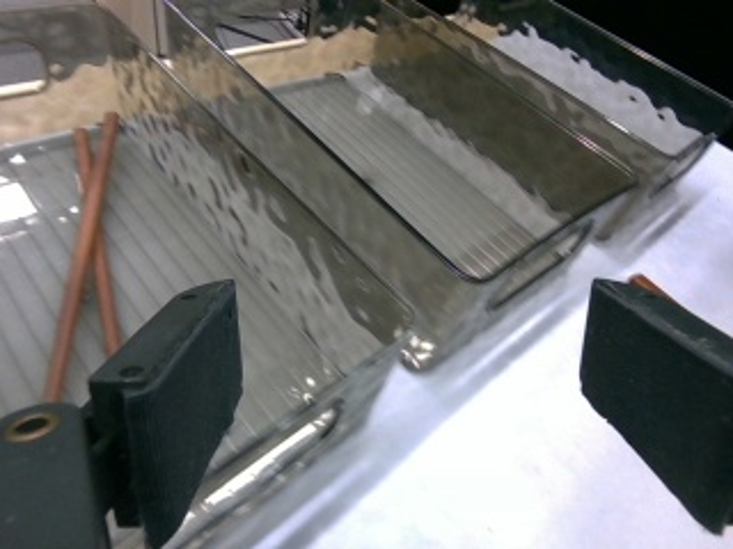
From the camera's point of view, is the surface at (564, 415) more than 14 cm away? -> Yes.
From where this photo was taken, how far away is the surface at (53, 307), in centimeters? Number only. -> 23.1
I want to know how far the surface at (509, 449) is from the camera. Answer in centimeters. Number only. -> 23.5
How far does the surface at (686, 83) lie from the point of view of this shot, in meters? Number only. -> 0.392
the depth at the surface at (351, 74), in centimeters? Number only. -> 42.3
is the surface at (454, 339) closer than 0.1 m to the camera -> No.
